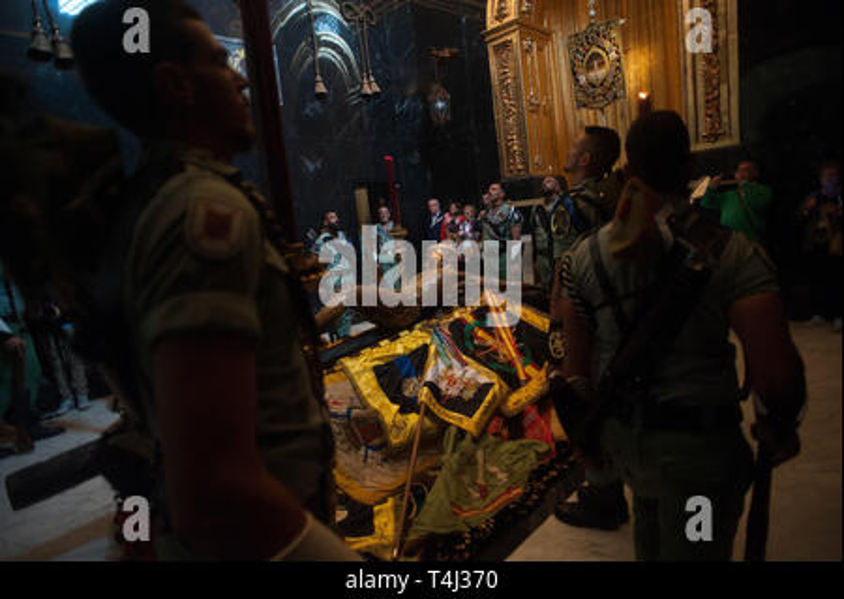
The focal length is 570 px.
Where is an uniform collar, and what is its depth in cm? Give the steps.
Position in the image: (184, 156)
Edge pixels: (145, 145), (239, 171)
Size in pixels = sqrt((239 - 145)^2 + (171 - 145)^2) = 98 px
Real size: about 17.6 cm
Distance from the camera = focal length * real size / size in pixels = 570 * 17.6 / 98 = 102.4 cm
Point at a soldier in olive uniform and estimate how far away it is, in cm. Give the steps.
Position in the image: (689, 368)
Edge pixels: (644, 121), (711, 556)
Size in pixels = sqrt((711 - 644)^2 + (556 - 121)^2) = 440 px
Real size: about 110.8 cm
Distance from the camera = focal length * real size / size in pixels = 570 * 110.8 / 440 = 143.5 cm
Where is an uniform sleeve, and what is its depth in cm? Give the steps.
Position in the image: (199, 263)
Edge pixels: (188, 333), (211, 177)
Size in pixels = sqrt((211 - 188)^2 + (333 - 177)^2) = 158 px
Real size: about 24.4 cm
Distance from the camera = focal length * real size / size in pixels = 570 * 24.4 / 158 = 88.0 cm
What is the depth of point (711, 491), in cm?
140.7
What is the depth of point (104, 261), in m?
1.003
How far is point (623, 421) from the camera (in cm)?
153.1
